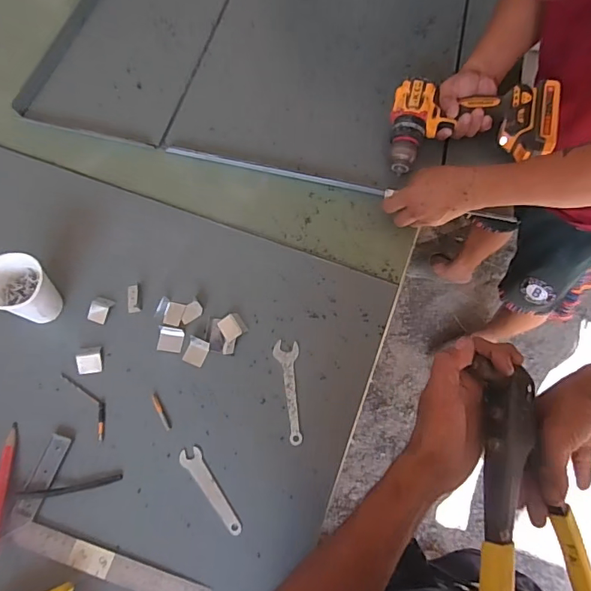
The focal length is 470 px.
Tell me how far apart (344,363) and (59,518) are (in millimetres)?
392

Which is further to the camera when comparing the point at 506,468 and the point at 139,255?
the point at 139,255

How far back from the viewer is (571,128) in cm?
72.1

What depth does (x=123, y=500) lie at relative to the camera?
0.560 meters

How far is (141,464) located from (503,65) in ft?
2.613

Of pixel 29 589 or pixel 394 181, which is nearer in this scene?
pixel 29 589

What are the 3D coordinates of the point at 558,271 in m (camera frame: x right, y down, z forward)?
(0.542, -0.049, 0.964)

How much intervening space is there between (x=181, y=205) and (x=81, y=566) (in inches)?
19.31

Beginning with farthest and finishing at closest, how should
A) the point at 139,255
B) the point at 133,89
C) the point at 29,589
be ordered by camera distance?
the point at 133,89
the point at 139,255
the point at 29,589

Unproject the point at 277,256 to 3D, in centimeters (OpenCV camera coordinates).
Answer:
(-2.6, -5.8, 68.7)

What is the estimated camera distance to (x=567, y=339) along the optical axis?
1529 millimetres

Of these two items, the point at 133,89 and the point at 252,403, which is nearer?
the point at 252,403

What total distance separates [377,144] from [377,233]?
163 mm

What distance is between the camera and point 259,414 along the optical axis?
602 millimetres

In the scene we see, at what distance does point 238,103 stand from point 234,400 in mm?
506

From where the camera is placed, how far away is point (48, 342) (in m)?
0.623

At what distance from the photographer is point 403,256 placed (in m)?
0.695

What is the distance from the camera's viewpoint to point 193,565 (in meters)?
0.538

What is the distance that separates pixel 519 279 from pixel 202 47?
0.817m

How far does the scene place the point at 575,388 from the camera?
0.408 metres

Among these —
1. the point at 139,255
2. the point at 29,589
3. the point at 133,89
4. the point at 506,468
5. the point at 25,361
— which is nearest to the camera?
the point at 506,468

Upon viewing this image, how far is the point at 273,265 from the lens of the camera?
68.1 centimetres

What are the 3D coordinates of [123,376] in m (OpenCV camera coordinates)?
(-0.227, 0.107, 0.619)
